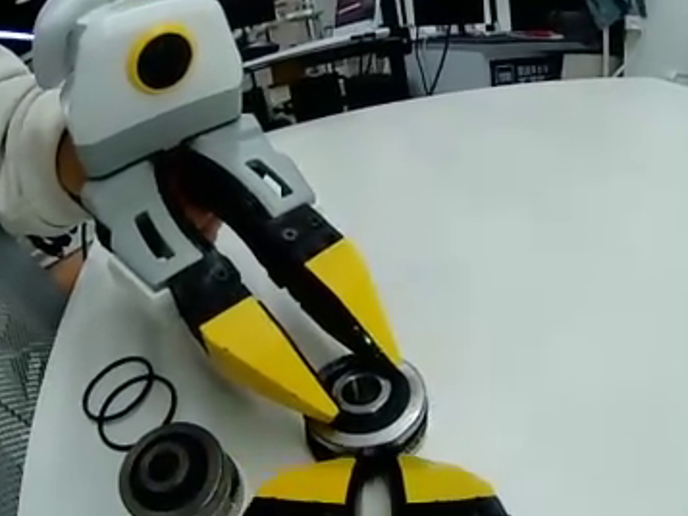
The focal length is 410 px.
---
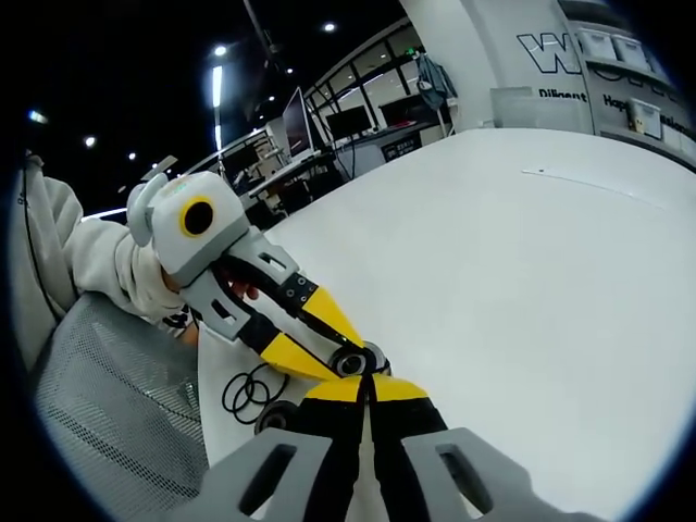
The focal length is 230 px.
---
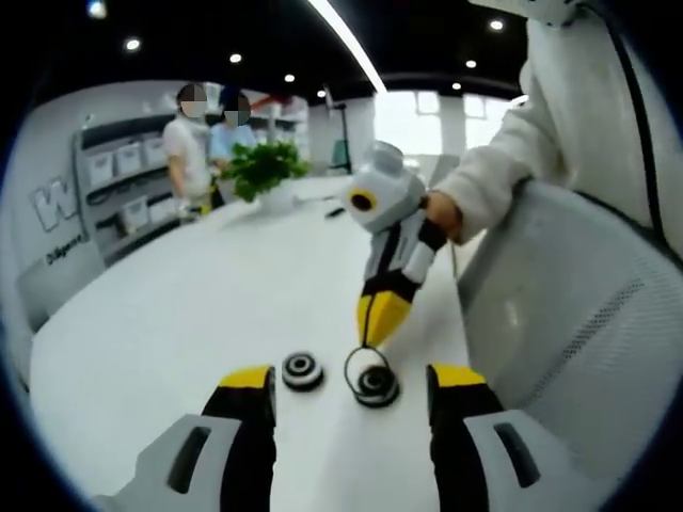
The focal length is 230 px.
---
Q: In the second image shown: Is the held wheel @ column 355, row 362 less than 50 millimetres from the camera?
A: no
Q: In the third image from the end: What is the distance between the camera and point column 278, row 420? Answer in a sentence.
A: Relative to the camera, point column 278, row 420 sits at a depth of 147 millimetres.
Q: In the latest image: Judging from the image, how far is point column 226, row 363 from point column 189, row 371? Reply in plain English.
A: Straight-line distance, point column 226, row 363 to point column 189, row 371: 55 millimetres.
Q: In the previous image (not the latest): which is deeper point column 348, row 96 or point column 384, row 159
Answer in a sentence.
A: For point column 348, row 96 versus point column 384, row 159, the deeper object is point column 348, row 96.
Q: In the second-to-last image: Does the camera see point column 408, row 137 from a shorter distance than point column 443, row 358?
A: no
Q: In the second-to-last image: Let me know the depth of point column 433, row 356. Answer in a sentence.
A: The image puts point column 433, row 356 at a depth of 137 millimetres.
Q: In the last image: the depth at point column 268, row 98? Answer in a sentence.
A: In camera coordinates, point column 268, row 98 has a depth of 3179 millimetres.
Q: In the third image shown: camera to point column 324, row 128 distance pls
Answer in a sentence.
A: Relative to the camera, point column 324, row 128 sits at a depth of 4369 millimetres.
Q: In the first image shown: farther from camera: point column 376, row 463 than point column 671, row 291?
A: no
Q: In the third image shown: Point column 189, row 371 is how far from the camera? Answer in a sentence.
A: From the lens, point column 189, row 371 is about 204 millimetres away.
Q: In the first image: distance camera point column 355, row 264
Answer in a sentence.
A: Looking through the camera, point column 355, row 264 is about 145 millimetres away.
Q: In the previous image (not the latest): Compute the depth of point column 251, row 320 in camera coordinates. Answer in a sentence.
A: Along the camera's viewing axis, point column 251, row 320 is 133 millimetres out.
